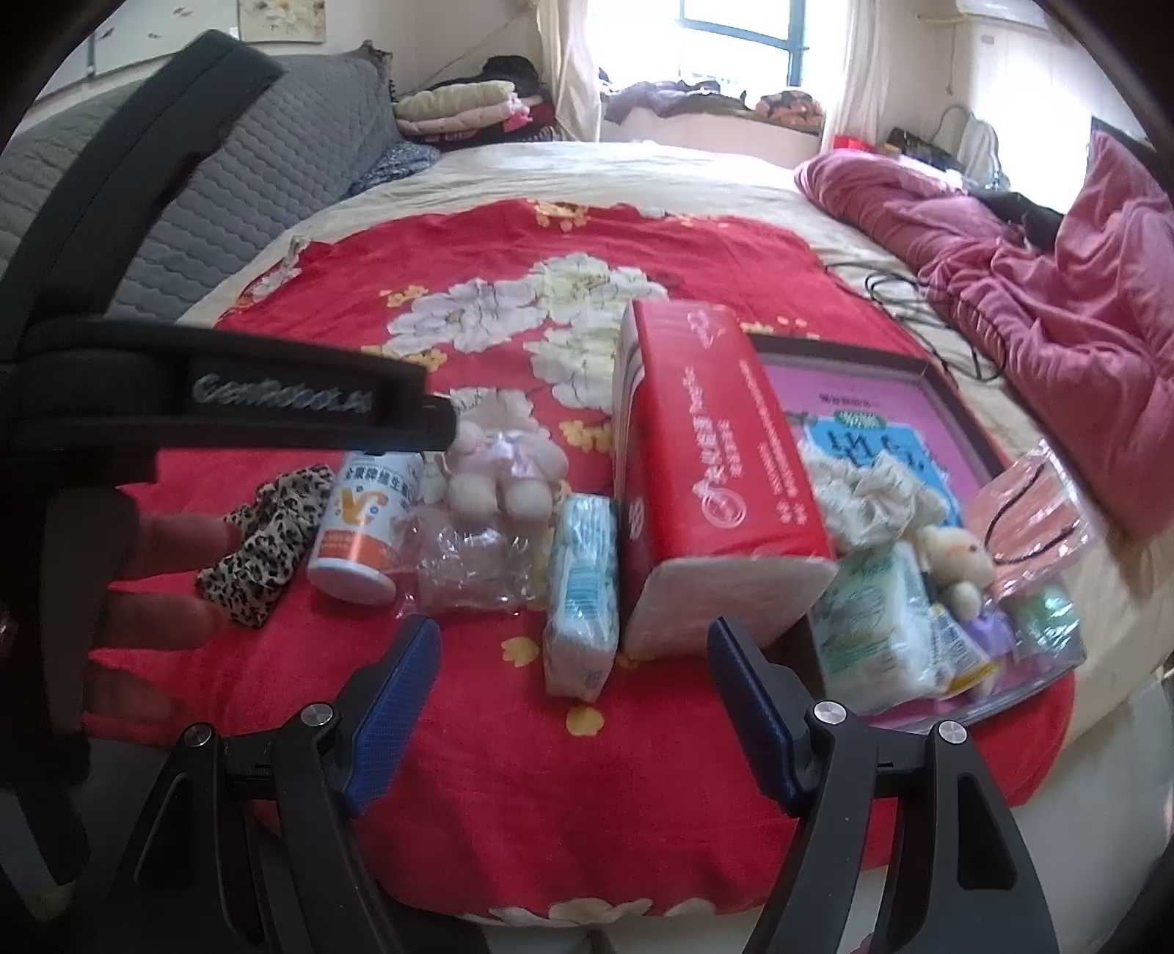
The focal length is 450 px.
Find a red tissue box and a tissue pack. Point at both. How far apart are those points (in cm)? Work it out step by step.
Red tissue box: at (705, 469), depth ≈ 16.4 cm
Tissue pack: at (584, 580), depth ≈ 16.7 cm
Difference across the image ≈ 6.1 cm
Depth difference = 16.7 - 16.4 = 0.3 cm
Straight-line distance = sqrt(difference across the image^2 + depth difference^2) = sqrt(6.1^2 + 0.3^2) = 6.1 cm
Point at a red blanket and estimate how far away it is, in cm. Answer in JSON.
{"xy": [661, 793], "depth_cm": 15.6}
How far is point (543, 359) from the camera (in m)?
0.335
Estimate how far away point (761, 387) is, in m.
0.200
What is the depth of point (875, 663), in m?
0.149
